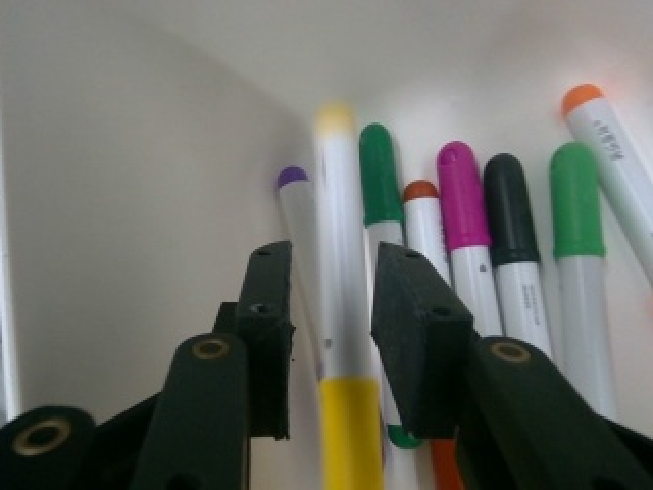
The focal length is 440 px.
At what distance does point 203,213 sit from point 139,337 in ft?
0.203

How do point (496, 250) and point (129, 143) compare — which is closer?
point (129, 143)

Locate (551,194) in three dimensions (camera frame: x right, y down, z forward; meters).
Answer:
(0.087, -0.019, 0.179)

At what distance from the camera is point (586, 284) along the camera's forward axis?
0.542ft

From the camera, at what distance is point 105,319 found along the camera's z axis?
0.275 ft

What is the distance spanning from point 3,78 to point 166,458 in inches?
2.84

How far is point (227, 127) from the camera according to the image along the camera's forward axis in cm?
15.6

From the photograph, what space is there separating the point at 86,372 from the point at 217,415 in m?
0.023

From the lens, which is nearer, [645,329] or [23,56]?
[23,56]

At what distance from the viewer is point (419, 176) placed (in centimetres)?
19.6

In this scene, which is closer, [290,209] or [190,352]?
[190,352]

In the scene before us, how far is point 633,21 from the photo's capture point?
165mm

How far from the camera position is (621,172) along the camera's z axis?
17.3 cm

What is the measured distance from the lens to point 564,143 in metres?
0.181

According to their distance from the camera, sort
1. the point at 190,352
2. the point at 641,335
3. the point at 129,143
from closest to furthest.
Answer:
the point at 190,352, the point at 129,143, the point at 641,335

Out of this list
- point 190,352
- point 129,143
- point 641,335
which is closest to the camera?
point 190,352

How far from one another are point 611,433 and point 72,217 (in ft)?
0.304

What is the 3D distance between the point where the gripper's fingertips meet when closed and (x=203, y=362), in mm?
52

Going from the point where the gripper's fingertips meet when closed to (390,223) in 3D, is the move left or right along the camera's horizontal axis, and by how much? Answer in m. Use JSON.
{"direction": "right", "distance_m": 0.026}

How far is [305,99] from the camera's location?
184 mm

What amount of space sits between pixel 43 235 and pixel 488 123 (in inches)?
6.95

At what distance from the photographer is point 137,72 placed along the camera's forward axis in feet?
0.378

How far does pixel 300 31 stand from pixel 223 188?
59mm

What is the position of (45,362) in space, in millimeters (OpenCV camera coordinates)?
(-40, 17, 60)

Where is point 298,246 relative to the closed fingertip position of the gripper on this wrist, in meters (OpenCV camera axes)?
(-0.011, -0.008, 0.074)

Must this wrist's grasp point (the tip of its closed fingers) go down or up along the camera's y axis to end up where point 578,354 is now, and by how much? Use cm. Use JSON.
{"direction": "down", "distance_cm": 3.0}

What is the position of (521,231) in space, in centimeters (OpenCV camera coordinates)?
(7.3, -0.5, 17.3)
